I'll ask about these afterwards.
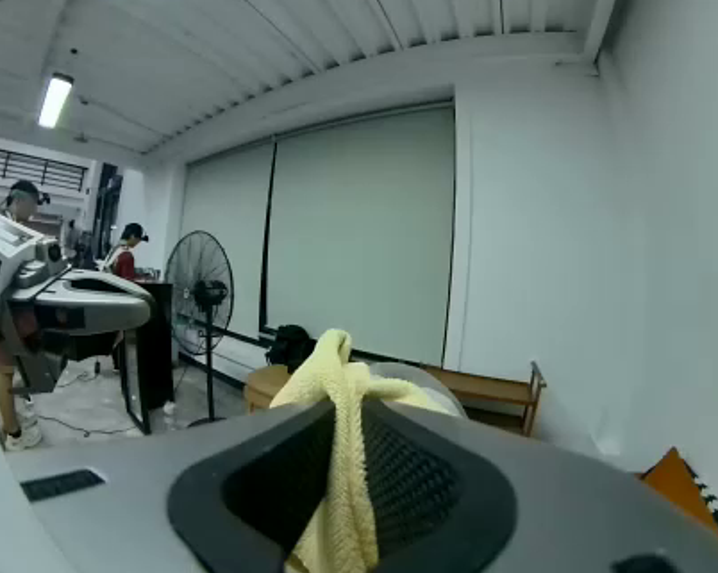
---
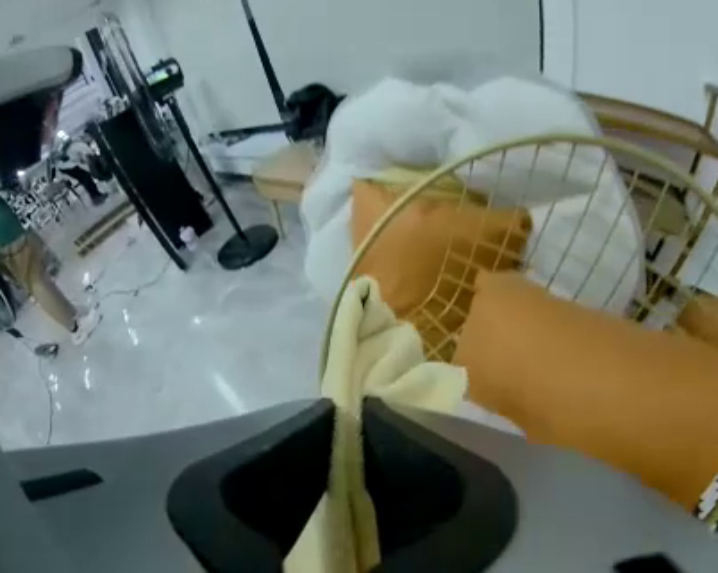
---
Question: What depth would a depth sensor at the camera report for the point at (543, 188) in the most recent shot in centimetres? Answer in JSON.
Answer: {"value_cm": 41}

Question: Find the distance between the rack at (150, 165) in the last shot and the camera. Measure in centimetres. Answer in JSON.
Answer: {"value_cm": 144}

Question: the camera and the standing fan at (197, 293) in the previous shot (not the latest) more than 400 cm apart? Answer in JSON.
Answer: {"value": false}

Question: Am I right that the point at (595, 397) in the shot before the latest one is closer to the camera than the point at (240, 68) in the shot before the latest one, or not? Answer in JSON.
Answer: {"value": true}

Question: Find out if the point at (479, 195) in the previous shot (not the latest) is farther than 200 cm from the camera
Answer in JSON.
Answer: {"value": false}

